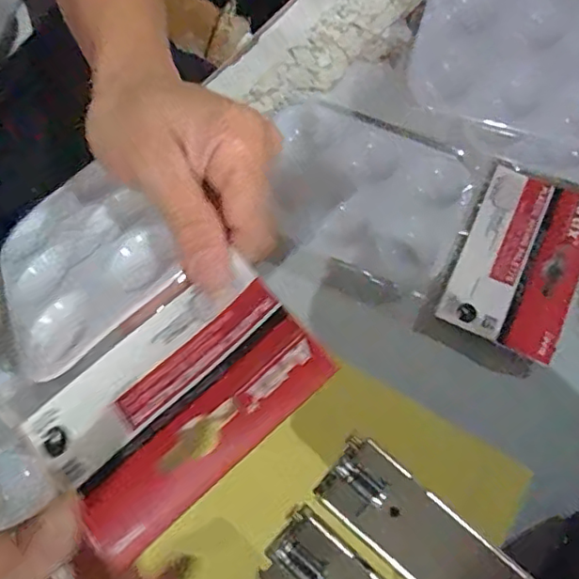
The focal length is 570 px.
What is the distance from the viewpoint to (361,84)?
362 millimetres

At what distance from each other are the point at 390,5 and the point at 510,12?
3.18 inches

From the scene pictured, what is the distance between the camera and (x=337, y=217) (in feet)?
1.062

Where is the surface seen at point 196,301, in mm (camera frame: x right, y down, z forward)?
(-34, 4, 213)

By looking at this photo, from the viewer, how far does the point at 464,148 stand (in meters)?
0.341

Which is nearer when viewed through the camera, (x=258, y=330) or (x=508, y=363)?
(x=258, y=330)

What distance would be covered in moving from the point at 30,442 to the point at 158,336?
0.191ft

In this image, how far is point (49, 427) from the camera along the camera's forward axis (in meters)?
0.207

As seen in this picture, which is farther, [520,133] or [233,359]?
[520,133]

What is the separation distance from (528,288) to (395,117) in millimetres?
130

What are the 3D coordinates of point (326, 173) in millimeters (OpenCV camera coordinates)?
(22, -67, 333)

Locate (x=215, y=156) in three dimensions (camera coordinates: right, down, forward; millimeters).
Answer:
(-28, -50, 216)

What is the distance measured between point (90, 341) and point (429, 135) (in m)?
0.231

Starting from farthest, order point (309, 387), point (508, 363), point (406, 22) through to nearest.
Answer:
point (406, 22)
point (508, 363)
point (309, 387)

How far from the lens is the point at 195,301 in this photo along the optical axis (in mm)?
213

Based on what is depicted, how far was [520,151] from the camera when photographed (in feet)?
1.094

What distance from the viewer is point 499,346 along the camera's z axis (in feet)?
1.000

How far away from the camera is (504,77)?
0.339 meters

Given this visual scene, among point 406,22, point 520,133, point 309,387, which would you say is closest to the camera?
point 309,387

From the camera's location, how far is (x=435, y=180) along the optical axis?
0.332 m

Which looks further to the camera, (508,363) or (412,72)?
(412,72)

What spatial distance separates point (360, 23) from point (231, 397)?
288mm

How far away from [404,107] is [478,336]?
0.148 metres
